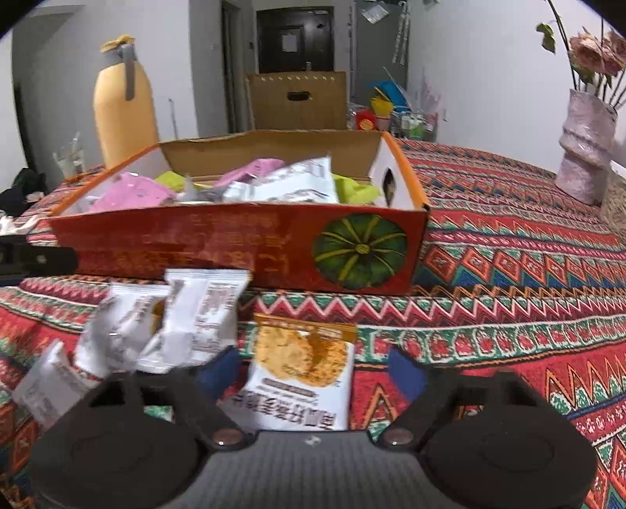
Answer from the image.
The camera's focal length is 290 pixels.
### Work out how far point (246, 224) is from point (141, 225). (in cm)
Straight line: 8.1 cm.

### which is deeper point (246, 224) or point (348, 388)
Point (246, 224), it's more distant.

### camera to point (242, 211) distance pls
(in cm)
Close to 16.3 cm.

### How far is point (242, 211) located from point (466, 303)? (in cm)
About 16.6 cm, straight-line.

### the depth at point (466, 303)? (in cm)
Looks like 19.3 cm.

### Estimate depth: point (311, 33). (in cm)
320.1 cm or so.

